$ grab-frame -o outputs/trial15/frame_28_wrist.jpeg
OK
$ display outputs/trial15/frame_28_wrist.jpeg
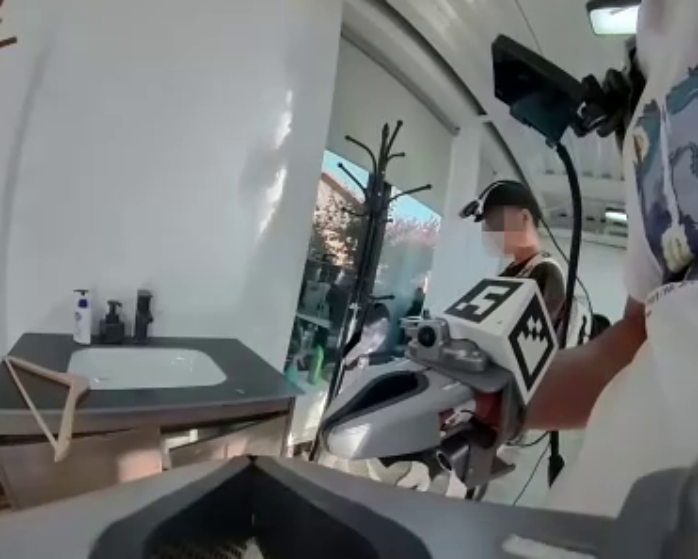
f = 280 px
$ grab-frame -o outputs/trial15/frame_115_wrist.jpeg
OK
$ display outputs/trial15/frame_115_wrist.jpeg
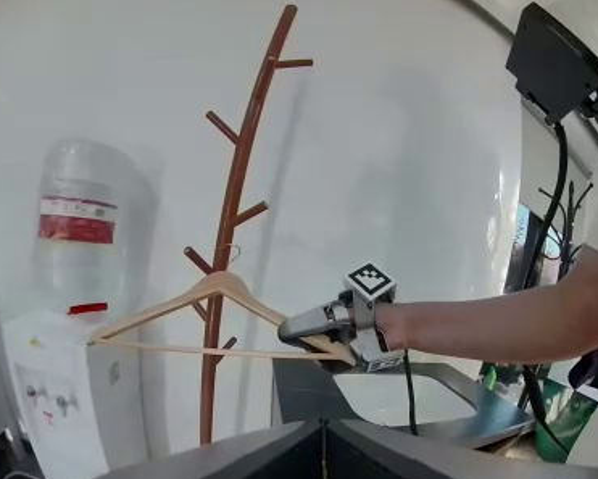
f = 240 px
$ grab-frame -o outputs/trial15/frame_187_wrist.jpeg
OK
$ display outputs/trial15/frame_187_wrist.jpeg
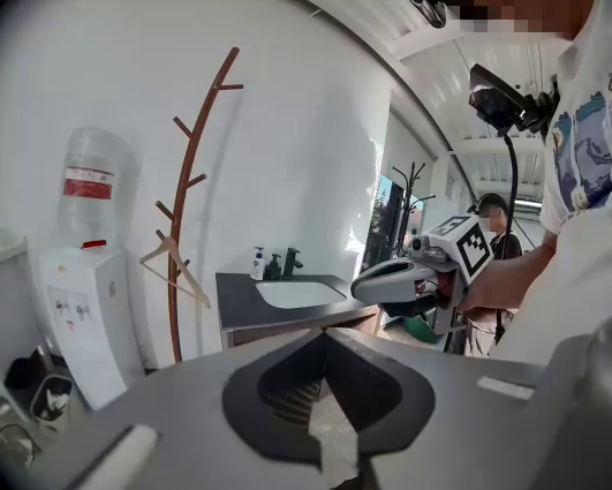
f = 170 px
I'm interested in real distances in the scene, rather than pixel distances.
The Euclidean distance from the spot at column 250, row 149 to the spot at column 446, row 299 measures three feet.
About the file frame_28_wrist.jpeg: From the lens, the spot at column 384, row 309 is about four feet away.
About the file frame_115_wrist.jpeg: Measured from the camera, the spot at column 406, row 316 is one foot away.
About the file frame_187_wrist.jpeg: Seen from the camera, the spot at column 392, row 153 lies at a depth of six feet.
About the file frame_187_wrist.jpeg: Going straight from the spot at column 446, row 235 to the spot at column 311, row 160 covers three feet.
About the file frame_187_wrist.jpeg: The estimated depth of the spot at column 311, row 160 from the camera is three feet.
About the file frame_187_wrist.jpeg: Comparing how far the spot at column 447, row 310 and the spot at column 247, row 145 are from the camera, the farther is the spot at column 247, row 145.
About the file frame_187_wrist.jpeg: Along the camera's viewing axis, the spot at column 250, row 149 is three feet out.
